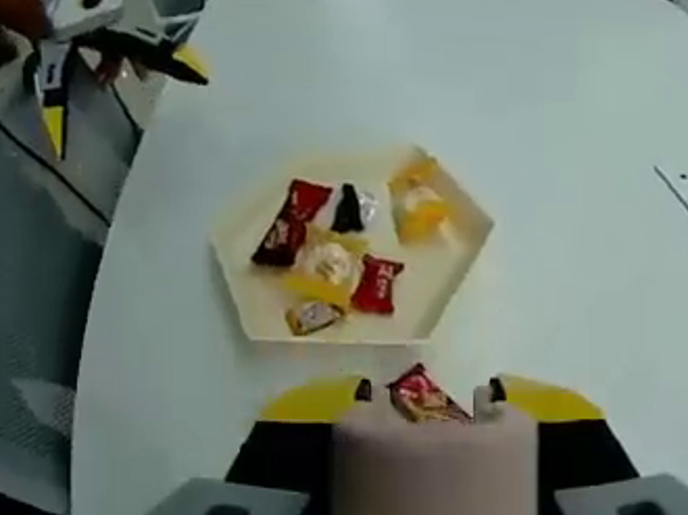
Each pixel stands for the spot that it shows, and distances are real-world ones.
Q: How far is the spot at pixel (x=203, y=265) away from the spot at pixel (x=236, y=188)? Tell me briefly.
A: They're about 93 mm apart.
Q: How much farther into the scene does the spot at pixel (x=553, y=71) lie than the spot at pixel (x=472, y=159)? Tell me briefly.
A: 111 mm behind.
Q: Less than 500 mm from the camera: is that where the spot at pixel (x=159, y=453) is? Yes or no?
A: yes
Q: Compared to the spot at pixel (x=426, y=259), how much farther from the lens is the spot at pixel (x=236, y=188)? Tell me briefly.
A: I'd say 76 mm.
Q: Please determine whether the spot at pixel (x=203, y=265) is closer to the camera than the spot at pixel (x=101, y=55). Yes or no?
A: yes
